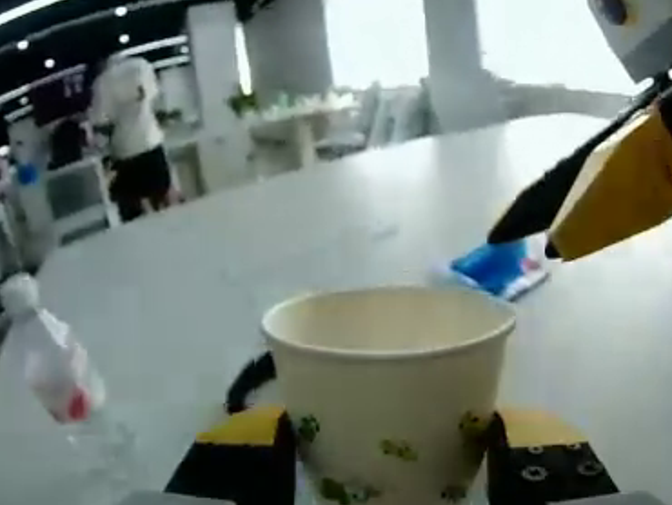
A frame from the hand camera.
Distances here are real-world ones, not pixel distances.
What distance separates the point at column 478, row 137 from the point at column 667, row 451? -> 1.28 m.
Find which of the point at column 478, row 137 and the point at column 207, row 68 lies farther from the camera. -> The point at column 207, row 68.
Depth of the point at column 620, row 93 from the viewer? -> 1.66 m.
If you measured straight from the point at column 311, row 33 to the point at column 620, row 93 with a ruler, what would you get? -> 3.97 m.
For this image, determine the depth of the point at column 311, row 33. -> 4.49 m.
